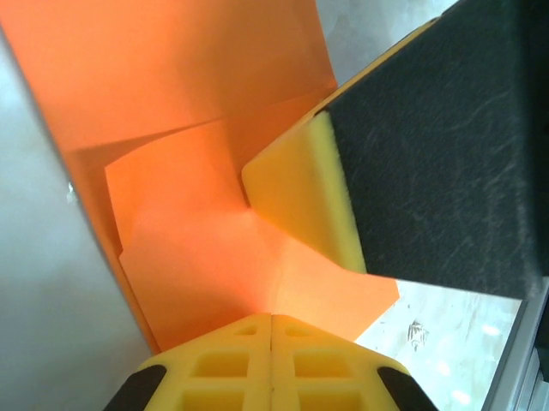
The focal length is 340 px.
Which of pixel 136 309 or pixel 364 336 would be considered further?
pixel 364 336

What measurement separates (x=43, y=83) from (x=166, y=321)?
2.37 inches

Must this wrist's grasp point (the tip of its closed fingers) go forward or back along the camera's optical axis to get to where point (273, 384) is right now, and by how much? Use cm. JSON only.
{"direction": "back", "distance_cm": 3.5}

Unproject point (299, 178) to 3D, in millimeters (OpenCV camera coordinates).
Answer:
(7, -6, 73)

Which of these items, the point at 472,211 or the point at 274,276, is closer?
the point at 472,211

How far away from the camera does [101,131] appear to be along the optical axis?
7.5cm

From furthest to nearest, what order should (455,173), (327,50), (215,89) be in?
(327,50), (215,89), (455,173)

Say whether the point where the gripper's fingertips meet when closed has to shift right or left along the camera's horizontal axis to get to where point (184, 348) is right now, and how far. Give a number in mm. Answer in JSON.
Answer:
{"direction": "left", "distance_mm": 19}

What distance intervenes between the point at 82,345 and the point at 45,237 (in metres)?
0.025

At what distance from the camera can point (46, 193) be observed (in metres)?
0.069

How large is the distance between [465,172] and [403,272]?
0.020m

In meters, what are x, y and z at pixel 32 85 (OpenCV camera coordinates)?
(-0.048, -0.025, 0.067)

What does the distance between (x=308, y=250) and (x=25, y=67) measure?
91 mm

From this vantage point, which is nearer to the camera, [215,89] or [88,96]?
[88,96]

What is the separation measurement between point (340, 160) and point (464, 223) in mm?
23

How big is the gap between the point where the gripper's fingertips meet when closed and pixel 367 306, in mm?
60

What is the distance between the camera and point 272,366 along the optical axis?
0.065 metres

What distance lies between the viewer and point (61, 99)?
2.77 inches

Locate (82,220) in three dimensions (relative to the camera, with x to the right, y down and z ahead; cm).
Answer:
(-4.1, 0.3, 7.3)

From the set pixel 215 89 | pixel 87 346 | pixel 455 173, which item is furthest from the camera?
pixel 215 89

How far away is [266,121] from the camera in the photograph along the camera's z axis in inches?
4.16

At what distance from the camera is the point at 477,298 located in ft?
0.696

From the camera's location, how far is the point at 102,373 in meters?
0.075

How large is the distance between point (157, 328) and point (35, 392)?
2.6 centimetres

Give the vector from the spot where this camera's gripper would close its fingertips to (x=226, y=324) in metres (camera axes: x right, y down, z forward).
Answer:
(-0.013, -0.001, 0.002)

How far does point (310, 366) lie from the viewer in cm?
7.3

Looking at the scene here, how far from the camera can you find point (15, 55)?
0.066 metres
